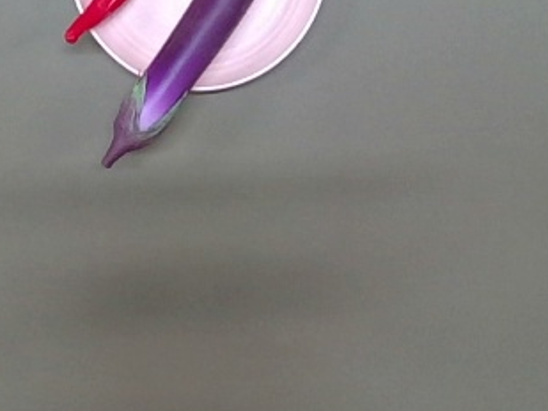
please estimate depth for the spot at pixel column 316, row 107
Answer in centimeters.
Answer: It's 56.9 centimeters away.
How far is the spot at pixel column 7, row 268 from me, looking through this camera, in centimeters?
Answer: I'd say 57.5 centimeters.
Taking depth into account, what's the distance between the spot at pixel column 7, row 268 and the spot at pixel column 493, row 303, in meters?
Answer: ~0.425 meters
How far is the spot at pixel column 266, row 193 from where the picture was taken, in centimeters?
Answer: It's 58.2 centimeters away.
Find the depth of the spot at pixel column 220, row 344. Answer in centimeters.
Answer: Estimated at 61.0 centimeters.
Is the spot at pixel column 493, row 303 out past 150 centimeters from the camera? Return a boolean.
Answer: False
